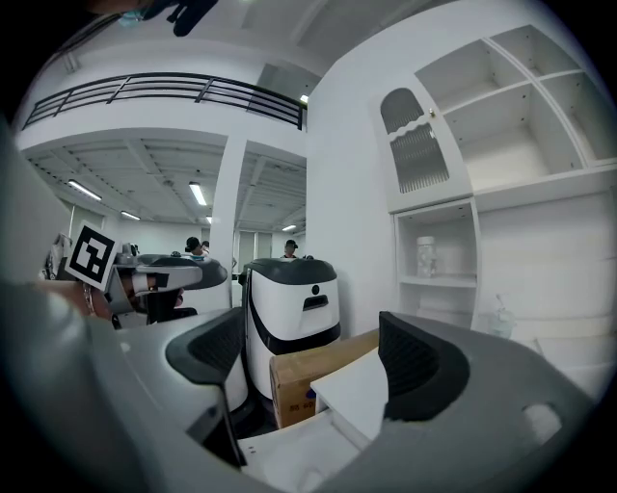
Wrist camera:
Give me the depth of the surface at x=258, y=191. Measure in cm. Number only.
296.2

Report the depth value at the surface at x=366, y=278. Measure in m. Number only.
0.847

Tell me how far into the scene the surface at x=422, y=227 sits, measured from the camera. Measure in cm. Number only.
57.0

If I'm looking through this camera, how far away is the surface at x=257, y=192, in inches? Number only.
118.6

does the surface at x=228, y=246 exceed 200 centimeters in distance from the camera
No

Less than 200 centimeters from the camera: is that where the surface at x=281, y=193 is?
No

